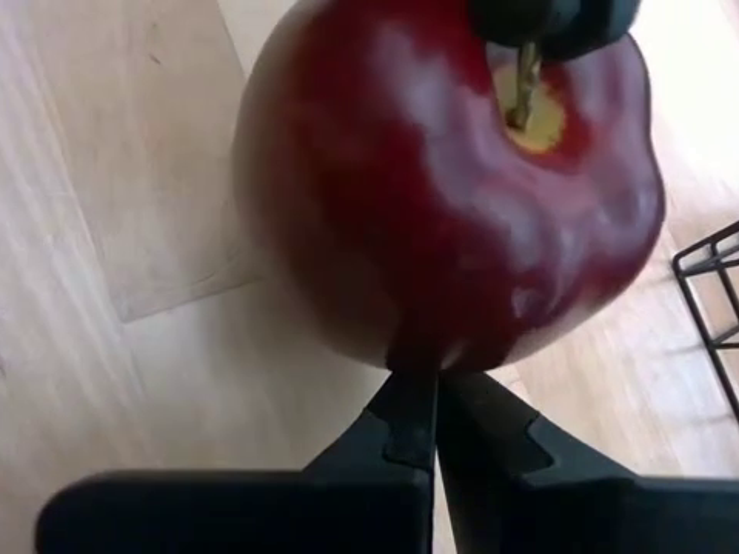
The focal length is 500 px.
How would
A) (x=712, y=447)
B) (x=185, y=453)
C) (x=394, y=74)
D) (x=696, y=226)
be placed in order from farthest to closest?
(x=696, y=226)
(x=712, y=447)
(x=185, y=453)
(x=394, y=74)

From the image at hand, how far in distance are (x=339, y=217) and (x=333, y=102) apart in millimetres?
15

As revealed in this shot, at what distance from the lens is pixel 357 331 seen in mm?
80

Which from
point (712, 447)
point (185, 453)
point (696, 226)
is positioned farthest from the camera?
point (696, 226)

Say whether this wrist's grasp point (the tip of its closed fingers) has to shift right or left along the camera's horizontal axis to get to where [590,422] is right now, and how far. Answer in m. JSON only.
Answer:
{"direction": "right", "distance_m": 0.054}

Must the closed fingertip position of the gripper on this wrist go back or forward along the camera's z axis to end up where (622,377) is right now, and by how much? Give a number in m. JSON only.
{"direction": "forward", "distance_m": 0.053}

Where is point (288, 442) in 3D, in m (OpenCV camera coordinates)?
(-0.019, 0.039, 0.117)

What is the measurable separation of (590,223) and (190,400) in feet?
0.30

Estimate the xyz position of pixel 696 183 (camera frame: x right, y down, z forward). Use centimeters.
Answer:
(13.9, -4.0, 20.4)

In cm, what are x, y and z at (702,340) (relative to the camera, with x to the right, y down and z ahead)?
(12.6, 2.4, 18.0)

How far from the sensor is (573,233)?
0.07 metres

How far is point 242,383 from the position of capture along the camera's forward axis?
117 mm

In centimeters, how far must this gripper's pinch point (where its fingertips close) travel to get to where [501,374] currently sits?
4.3

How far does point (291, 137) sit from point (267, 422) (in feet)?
0.24

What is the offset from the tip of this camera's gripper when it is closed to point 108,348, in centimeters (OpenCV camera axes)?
(-7.1, -0.4, 0.0)

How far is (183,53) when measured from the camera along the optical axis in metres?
0.13

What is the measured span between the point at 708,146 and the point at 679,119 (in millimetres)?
19

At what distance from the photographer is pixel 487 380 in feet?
0.28

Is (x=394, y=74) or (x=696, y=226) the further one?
(x=696, y=226)

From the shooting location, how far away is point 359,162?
64 millimetres

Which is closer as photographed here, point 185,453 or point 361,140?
point 361,140

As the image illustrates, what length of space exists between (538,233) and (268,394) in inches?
3.07

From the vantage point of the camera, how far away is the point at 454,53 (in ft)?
0.20

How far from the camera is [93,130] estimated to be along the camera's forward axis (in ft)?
0.39

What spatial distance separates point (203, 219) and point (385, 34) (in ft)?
0.25

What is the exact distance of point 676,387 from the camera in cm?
16.9

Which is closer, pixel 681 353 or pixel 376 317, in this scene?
pixel 376 317
